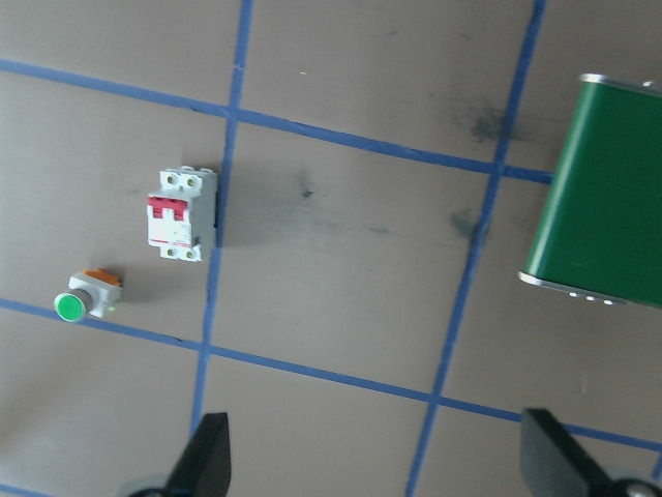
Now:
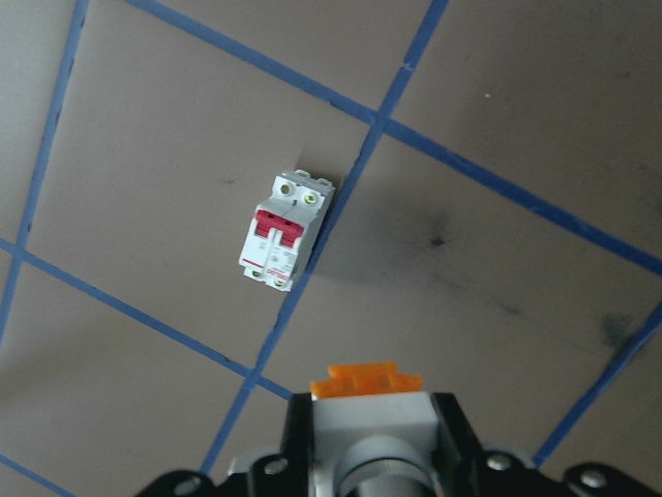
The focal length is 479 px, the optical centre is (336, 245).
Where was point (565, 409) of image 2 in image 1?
[449, 299]
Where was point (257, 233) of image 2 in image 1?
[155, 216]
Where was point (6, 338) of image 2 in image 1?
out of view
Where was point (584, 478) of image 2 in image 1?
on the gripper
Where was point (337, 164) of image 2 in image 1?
[212, 154]
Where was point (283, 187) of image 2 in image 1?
[169, 179]
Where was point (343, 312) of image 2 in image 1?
[256, 271]
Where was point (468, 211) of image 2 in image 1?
[320, 163]
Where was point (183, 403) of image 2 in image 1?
[156, 388]
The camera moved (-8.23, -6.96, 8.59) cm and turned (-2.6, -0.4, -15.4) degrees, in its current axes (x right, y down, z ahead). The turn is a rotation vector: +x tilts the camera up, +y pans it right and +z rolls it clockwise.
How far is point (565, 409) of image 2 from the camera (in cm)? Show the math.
Match in image 1: (449, 299)
Lens distortion: small
With the camera's turn undone = (449, 299) rotated by (2.6, 0.4, 15.4) degrees = (436, 306)
Disparity in x = 436 − 565 = -129 px
Pixels from centre = 436 − 336 = 100 px
Depth = (focal length × move right − pixels from centre × move ahead) / disparity = (479 × (-8.23) − 100 × 8.59) / (-129) = (-3942.17 − 859) / (-129) = -4801.17 / (-129) = 37.2 cm
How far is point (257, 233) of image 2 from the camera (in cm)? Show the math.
Match in image 1: (155, 216)
Lens distortion: small
With the camera's turn undone = (155, 216) rotated by (2.6, 0.4, 15.4) degrees = (175, 148)
Disparity in y = 148 − 233 = -85 px
Pixels from centre = 148 − 245 = -97 px
Depth = (focal length × move down − pixels from centre × move ahead) / disparity = (479 × (-6.96) − (-97) × 8.59) / (-85) = (-3333.84 − (-833.23)) / (-85) = -2500.61 / (-85) = 29.4 cm
